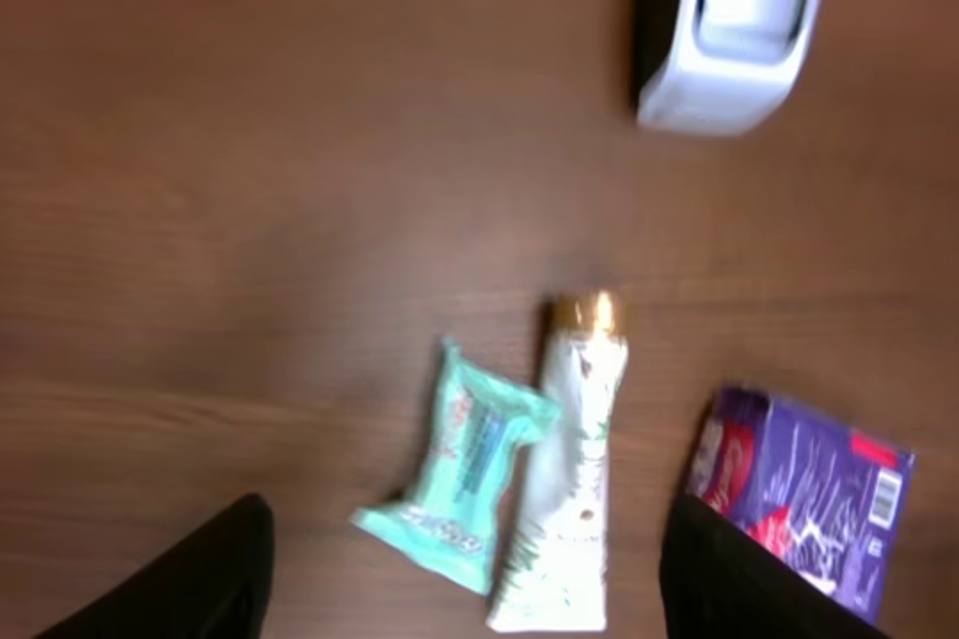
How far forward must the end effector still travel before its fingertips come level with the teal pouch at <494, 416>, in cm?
21.7 centimetres.

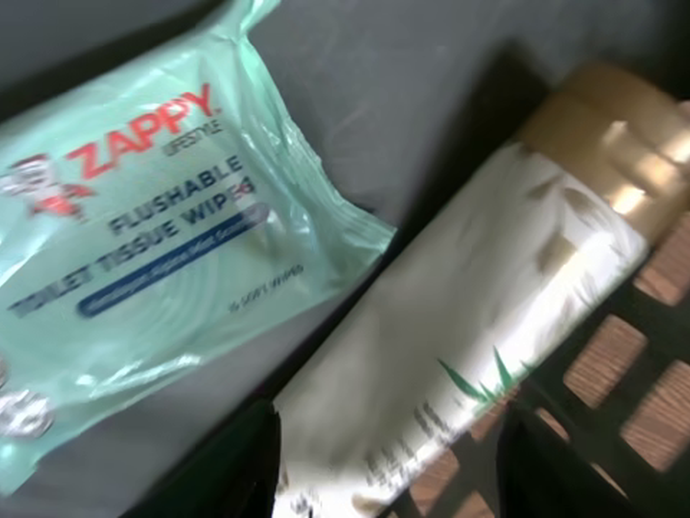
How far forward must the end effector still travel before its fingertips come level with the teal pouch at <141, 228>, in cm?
3.6 centimetres.

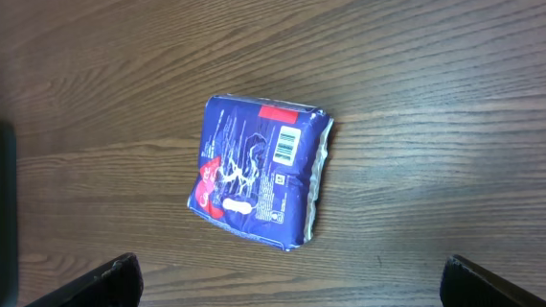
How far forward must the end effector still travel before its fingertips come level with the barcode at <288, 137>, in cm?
18.7 centimetres.

